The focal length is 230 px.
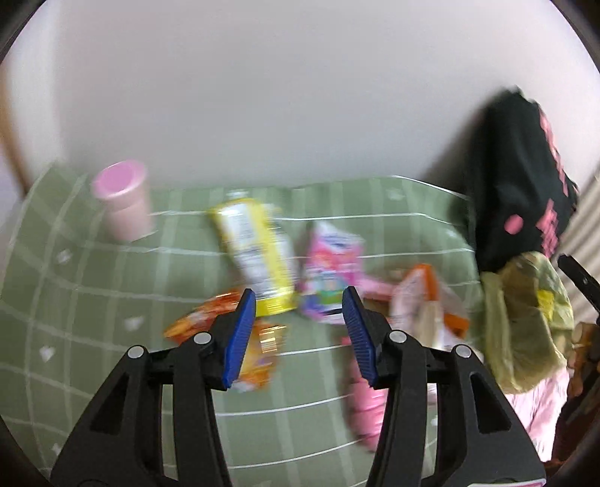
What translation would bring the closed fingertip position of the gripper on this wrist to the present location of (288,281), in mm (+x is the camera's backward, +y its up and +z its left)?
(-78, -3, 8)

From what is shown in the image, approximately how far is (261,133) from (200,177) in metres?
0.089

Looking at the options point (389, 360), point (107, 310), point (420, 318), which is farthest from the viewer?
point (420, 318)

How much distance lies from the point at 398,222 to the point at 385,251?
40 mm

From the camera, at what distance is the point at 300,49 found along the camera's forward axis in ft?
0.503

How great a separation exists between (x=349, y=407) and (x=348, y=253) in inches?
6.33

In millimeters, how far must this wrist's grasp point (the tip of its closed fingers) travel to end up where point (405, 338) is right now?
71

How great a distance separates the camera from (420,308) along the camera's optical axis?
0.213 m

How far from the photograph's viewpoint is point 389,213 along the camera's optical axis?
262 millimetres

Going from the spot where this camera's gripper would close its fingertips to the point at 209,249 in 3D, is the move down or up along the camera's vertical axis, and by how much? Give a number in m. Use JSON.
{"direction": "up", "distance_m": 0.026}

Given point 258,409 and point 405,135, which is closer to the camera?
point 258,409

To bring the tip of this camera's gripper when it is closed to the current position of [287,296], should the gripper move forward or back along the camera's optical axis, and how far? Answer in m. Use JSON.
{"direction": "forward", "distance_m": 0.071}

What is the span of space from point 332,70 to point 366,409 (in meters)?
0.305

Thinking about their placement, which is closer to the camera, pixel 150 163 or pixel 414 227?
pixel 150 163

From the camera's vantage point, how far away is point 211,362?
0.067 metres

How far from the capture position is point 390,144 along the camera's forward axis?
25.5 cm

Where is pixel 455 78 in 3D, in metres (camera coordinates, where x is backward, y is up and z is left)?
(-0.173, 0.193, -0.189)

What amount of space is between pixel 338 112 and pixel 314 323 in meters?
0.216

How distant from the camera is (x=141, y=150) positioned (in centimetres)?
19.8

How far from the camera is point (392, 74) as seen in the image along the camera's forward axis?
17.8 centimetres

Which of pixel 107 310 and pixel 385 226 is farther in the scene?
pixel 385 226

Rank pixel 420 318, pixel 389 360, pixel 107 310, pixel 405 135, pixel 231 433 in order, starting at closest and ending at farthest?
pixel 389 360, pixel 231 433, pixel 107 310, pixel 420 318, pixel 405 135

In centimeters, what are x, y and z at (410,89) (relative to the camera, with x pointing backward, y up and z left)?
(-19.2, 16.7, -12.4)

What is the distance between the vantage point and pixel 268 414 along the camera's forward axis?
0.148m

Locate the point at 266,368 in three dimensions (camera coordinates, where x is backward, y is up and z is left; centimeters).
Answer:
(-15.3, -9.6, 2.3)

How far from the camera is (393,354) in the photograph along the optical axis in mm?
68

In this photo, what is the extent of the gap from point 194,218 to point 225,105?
4.90 inches
